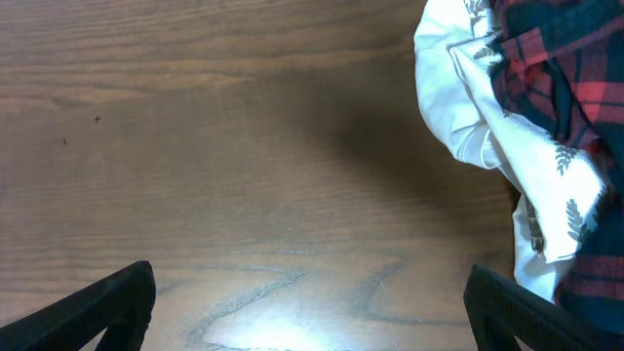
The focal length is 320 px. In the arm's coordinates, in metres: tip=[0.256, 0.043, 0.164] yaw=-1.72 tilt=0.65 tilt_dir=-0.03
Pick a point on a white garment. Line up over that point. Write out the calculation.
White garment: at (492, 139)
Spot straight below the gripper: (329, 260)
Error right in the picture ≈ 0.130 m
Error up in the picture ≈ 0.092 m
Picture right, in the arm's axes = (cos(yaw), sin(yaw)) = (cos(-1.72), sin(-1.72)) = (-0.149, -0.989)
Picture up, in the arm's axes = (-sin(yaw), cos(yaw)) = (0.989, -0.149)
Move = error right * picture right + error up * picture up = 0.130 * (-0.149, -0.989) + 0.092 * (0.989, -0.149) = (0.072, -0.142) m
Goal = tip + move = (0.256, 0.043) + (0.072, -0.142) = (0.328, -0.099) m
Distance to move = sqrt(0.072^2 + (-0.142)^2) = 0.159 m
Lined up before the move (within 0.02 m)? 0.159 >= 0.02, so no
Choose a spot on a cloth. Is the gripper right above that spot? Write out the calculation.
Cloth: at (558, 76)
Spot straight below the gripper: (329, 260)
Error right in the picture ≈ 0.165 m
Error up in the picture ≈ 0.128 m
Picture right, in the arm's axes = (cos(yaw), sin(yaw)) = (cos(-1.72), sin(-1.72)) = (-0.149, -0.989)
Picture up, in the arm's axes = (-sin(yaw), cos(yaw)) = (0.989, -0.149)
Move = error right * picture right + error up * picture up = 0.165 * (-0.149, -0.989) + 0.128 * (0.989, -0.149) = (0.102, -0.182) m
Goal = tip + move = (0.256, 0.043) + (0.102, -0.182) = (0.358, -0.139) m
Distance to move = sqrt(0.102^2 + (-0.182)^2) = 0.209 m
Lined up (within 0.02 m)? 0.209 >= 0.02, so no
